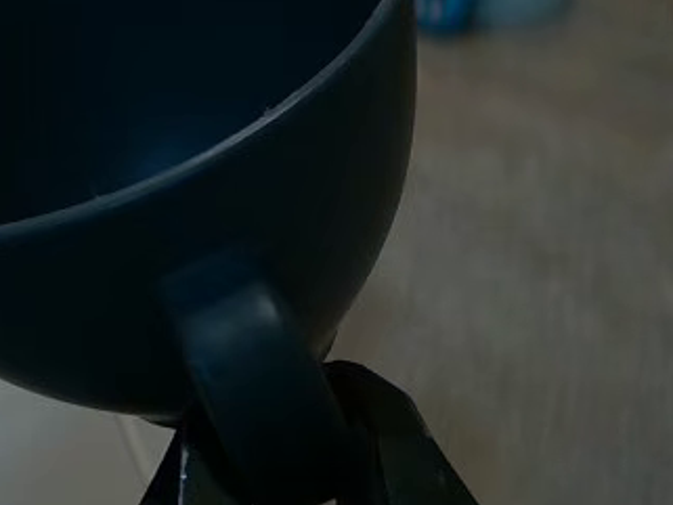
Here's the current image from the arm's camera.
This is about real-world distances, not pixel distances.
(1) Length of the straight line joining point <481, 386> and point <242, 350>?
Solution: 215 mm
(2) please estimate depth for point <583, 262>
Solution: 340 mm
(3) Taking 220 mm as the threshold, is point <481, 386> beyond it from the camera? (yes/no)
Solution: yes
